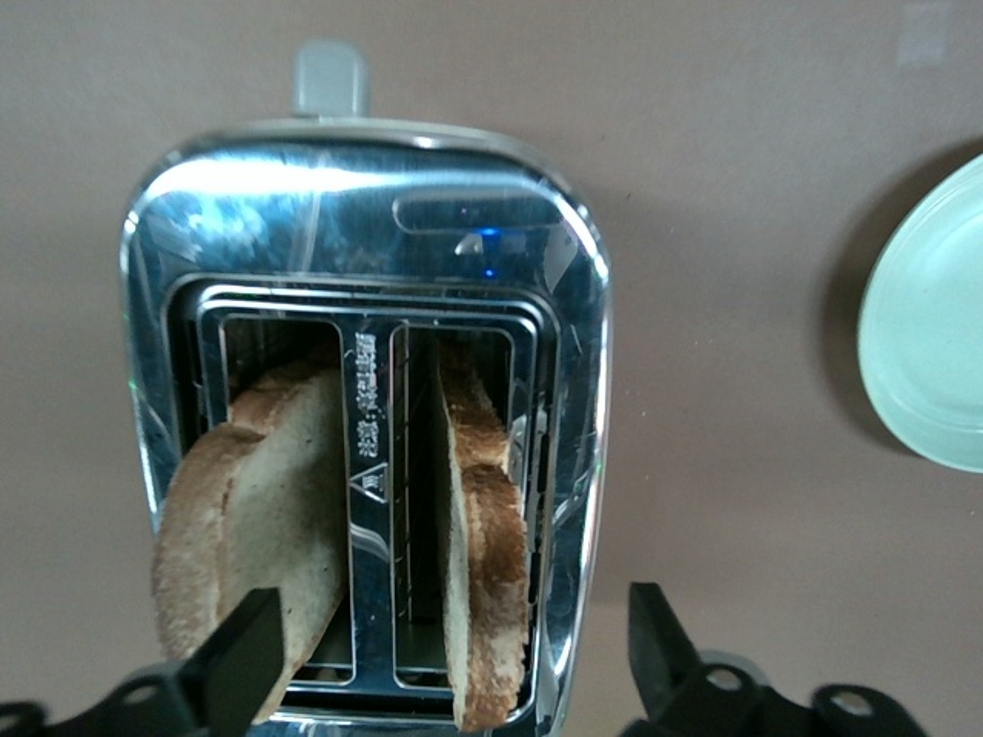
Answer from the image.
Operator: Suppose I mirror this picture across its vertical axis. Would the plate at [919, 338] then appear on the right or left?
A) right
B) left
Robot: B) left
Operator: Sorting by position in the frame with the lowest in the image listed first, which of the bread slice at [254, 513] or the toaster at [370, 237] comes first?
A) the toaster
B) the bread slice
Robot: B) the bread slice
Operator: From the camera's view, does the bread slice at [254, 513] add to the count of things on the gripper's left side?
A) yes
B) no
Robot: A) yes
